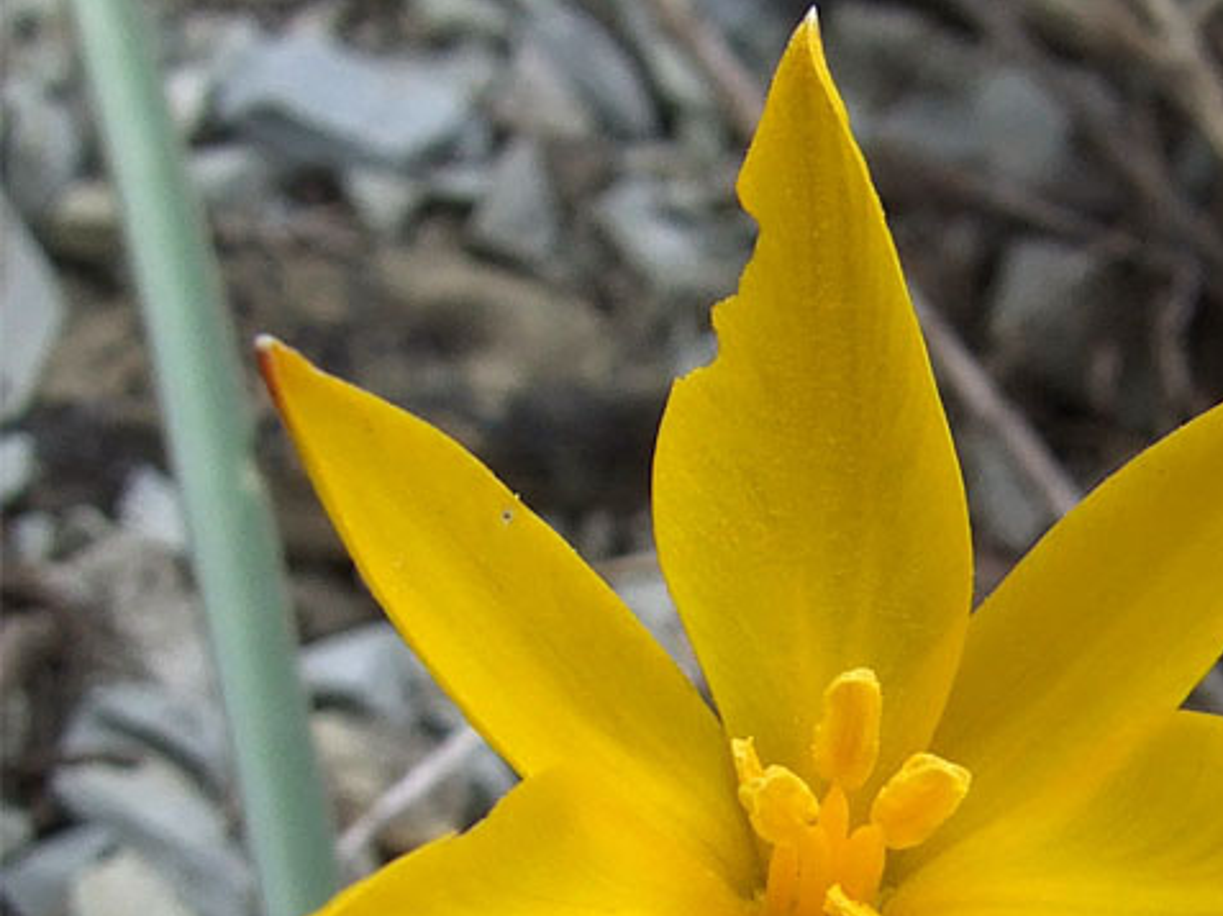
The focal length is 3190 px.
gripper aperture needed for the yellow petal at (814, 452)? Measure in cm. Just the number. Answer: 1.1
